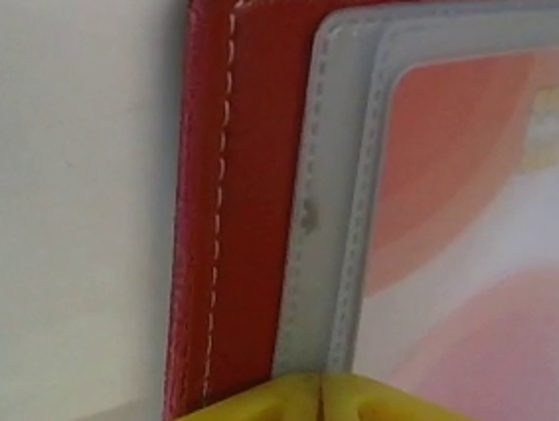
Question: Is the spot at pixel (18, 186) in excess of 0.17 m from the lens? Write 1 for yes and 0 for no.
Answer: 0

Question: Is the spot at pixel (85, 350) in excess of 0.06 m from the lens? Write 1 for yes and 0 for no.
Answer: 1

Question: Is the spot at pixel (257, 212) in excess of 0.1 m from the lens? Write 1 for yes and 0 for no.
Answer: 0

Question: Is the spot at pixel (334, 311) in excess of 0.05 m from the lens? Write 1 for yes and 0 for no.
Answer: 1

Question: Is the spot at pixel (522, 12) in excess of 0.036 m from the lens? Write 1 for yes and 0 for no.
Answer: 1

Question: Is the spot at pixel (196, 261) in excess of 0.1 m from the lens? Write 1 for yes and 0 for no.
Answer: 0

